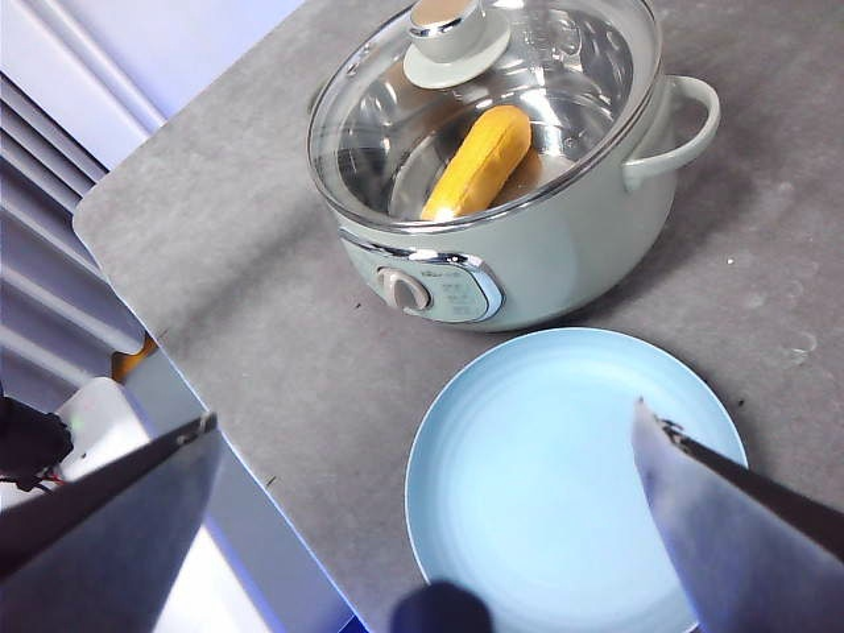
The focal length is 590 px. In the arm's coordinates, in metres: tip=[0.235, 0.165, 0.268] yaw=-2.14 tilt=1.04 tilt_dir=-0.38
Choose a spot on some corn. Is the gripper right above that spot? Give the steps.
Corn: at (478, 161)
Spot straight below the gripper: (568, 627)
Gap right in the image ≈ -0.015 m
Gap up in the image ≈ 0.286 m
Image right, in the arm's axes = (cos(yaw), sin(yaw)) = (cos(-2.14), sin(-2.14)) = (-0.539, -0.842)
Image up, in the arm's axes = (-sin(yaw), cos(yaw)) = (0.842, -0.539)
Move = gap right × image right + gap up × image up = -0.015 × (-0.539, -0.842) + 0.286 × (0.842, -0.539) = (0.249, -0.142) m
Goal = tip + move = (0.235, 0.165) + (0.249, -0.142) = (0.484, 0.023) m
Distance to move = √(0.249² + (-0.142)²) = 0.287 m
Lined up (within 0.02 m)? 0.287 ≥ 0.02, so no
